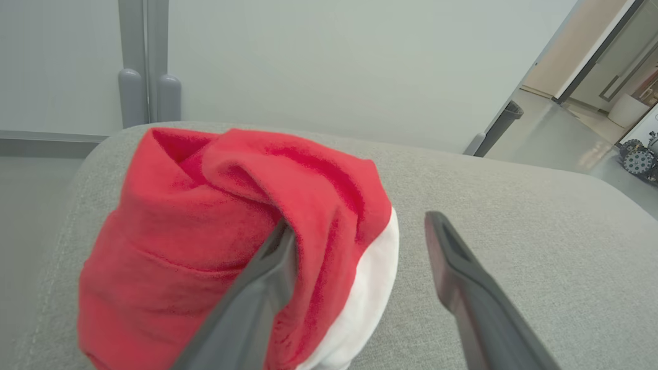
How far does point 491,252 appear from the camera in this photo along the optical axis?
31.4cm

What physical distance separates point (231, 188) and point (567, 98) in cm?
458.4

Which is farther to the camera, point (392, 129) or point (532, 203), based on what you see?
point (392, 129)

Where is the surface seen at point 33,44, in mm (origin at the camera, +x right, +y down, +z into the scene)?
(-503, -240, 530)

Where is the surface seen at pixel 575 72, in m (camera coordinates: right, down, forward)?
(2.871, -1.319, 3.279)

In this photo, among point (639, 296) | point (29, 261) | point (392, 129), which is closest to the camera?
point (639, 296)

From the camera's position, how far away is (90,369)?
0.555 ft

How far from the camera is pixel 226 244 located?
0.369 feet

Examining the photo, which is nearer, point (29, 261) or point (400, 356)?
point (400, 356)

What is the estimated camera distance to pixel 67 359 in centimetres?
17.2

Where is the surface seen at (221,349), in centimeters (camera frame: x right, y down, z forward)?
(-2.2, 3.5, 6.4)

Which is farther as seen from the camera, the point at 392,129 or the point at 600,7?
the point at 600,7

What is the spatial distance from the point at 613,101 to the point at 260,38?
16.578 ft

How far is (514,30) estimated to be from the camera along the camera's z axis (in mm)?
777

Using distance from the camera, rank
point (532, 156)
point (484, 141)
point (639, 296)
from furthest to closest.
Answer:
1. point (532, 156)
2. point (484, 141)
3. point (639, 296)

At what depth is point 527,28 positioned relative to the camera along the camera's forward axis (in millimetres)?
783

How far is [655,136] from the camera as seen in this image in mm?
2300

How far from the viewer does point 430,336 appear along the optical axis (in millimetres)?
222

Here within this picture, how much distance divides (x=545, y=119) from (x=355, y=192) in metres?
3.49

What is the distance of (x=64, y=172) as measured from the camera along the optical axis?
0.66 m

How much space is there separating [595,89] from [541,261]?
456.9 centimetres

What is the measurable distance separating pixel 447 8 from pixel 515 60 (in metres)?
0.32

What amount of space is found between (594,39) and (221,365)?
4.50 meters
